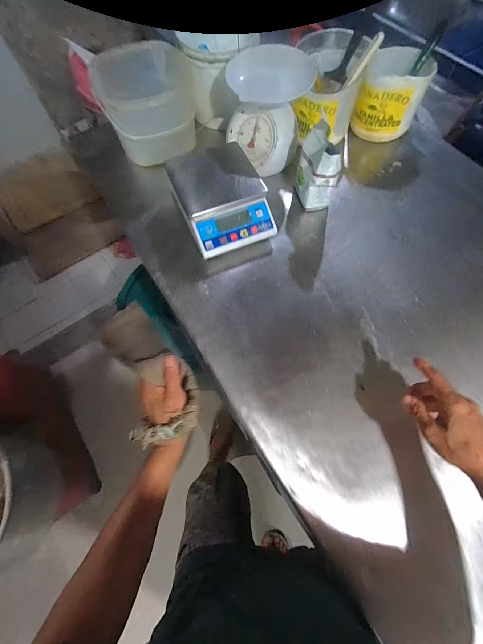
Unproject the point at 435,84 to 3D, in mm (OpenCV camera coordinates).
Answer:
(793, -970, 1174)

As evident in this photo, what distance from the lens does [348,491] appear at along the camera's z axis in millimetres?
469

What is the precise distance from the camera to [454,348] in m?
0.545

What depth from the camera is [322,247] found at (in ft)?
2.150

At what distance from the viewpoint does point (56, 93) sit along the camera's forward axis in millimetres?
1572

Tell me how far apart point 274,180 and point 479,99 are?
0.874 meters

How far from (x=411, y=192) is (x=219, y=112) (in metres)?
0.534

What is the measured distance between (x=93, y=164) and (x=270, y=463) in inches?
43.32

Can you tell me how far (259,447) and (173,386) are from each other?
0.664 ft

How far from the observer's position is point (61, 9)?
1.397 metres

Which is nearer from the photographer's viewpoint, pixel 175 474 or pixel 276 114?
pixel 276 114

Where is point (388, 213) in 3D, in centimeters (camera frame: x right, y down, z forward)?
(36.0, -26.6, 70.3)

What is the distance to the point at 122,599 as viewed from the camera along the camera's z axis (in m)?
0.323

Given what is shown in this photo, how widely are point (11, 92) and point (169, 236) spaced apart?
163.6 centimetres

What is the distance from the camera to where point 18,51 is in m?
1.401

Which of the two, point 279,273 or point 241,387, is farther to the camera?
point 279,273

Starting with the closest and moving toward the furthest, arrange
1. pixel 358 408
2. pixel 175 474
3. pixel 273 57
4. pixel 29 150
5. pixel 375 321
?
pixel 358 408 → pixel 375 321 → pixel 273 57 → pixel 175 474 → pixel 29 150

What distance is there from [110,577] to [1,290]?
1.566 meters

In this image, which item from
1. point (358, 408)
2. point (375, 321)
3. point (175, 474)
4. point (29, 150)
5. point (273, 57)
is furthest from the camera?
point (29, 150)

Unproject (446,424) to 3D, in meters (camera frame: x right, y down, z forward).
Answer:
(0.264, 0.132, 0.370)

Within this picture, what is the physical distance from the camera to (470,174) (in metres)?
0.750

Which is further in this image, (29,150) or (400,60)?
(29,150)

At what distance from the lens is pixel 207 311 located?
0.589 meters
